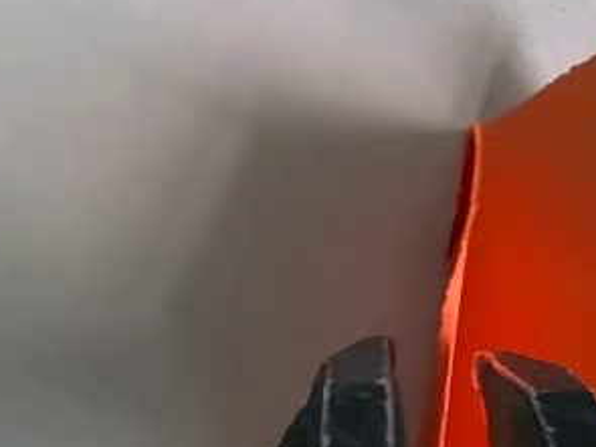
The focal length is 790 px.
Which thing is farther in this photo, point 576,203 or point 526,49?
point 526,49

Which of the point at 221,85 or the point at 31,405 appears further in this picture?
the point at 221,85

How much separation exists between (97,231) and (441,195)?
7.3cm

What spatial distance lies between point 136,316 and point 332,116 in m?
0.060

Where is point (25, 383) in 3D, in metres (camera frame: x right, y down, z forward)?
(-0.034, 0.020, 0.104)

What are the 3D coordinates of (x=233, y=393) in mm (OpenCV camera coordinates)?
(-9, 25, 118)

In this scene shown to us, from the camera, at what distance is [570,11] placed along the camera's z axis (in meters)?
0.226

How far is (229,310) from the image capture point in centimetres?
12.4

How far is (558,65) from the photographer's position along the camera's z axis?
20.9 cm

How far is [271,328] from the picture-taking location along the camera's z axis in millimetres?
126

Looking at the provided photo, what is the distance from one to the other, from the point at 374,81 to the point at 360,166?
2.3 cm

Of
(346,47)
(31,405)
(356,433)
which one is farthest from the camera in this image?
(346,47)

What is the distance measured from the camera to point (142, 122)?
130 millimetres

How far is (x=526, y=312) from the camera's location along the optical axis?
138 mm

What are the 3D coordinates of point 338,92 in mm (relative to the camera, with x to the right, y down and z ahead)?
(8, -26, 159)

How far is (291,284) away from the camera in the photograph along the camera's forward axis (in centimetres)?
13.2

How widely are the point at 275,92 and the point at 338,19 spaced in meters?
0.029

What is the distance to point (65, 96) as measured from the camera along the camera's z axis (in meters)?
0.125

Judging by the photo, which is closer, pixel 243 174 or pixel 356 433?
pixel 356 433

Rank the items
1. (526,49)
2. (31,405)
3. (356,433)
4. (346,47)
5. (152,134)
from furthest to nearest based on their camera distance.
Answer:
(526,49)
(346,47)
(152,134)
(31,405)
(356,433)

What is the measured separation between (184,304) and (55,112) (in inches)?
1.34

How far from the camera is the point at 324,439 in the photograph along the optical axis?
72mm

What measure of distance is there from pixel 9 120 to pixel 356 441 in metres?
0.074
